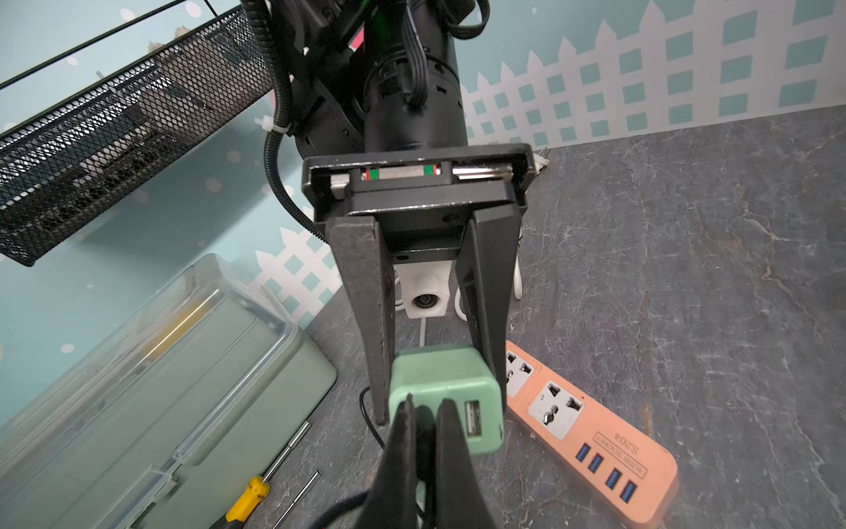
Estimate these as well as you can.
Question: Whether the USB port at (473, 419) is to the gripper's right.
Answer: yes

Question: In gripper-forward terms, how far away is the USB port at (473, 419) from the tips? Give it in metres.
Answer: It's 0.007 m.

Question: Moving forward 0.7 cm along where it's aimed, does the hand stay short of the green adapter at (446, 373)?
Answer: yes

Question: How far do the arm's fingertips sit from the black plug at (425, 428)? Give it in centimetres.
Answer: It's 0.6 cm.

